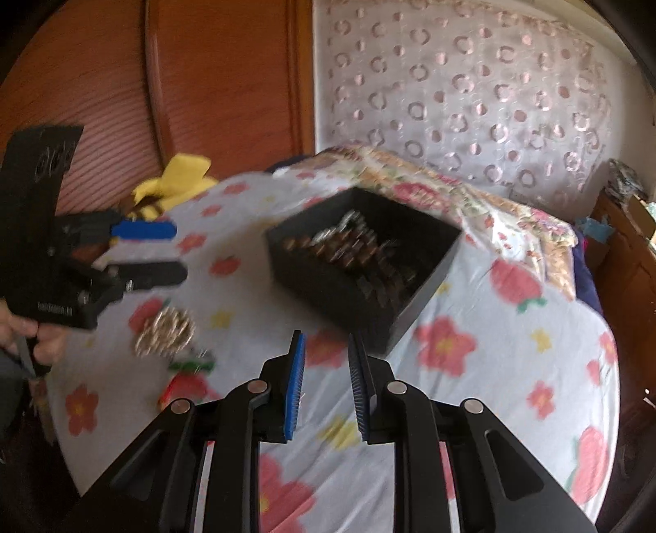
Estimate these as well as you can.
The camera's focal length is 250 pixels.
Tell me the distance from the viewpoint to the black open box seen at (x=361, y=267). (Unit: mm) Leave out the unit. 216
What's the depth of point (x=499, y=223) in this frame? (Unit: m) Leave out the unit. 0.787
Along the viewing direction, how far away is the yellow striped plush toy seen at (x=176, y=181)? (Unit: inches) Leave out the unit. 22.0
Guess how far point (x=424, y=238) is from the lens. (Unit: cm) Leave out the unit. 23.2
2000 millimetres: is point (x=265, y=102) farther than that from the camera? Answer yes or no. No.
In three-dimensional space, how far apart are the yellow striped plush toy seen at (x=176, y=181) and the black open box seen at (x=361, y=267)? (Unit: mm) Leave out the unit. 606
